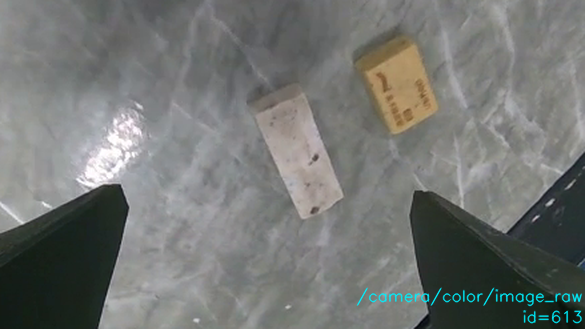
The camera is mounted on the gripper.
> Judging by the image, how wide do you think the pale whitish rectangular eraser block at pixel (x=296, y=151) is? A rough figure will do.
0.02 m.
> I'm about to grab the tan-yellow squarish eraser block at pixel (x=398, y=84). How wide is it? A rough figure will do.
0.02 m.
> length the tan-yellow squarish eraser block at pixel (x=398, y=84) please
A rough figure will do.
0.04 m.
